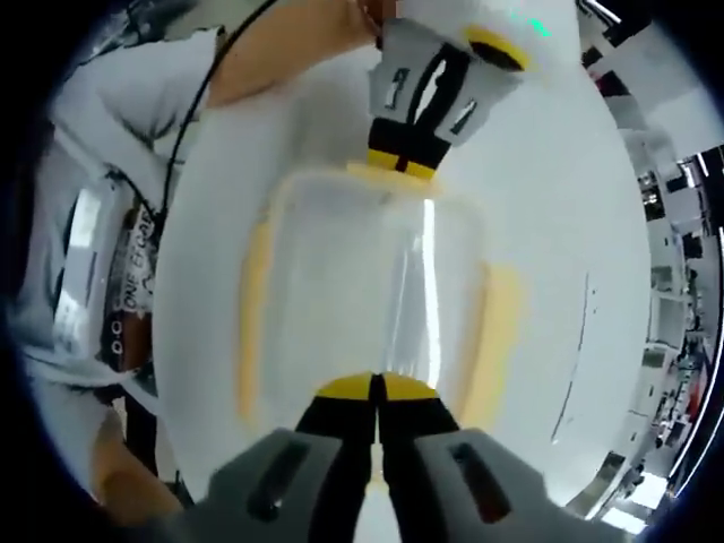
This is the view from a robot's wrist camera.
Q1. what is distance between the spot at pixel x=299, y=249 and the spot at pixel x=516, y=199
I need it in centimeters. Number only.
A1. 26.8

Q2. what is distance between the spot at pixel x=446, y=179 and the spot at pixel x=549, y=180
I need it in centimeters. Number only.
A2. 20.3

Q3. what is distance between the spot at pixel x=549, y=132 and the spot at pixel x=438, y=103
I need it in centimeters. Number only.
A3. 37.4

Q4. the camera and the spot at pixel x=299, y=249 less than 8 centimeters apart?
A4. No.

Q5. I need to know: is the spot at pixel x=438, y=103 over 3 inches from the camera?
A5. Yes.

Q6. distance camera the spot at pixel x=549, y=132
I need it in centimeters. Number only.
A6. 30.1

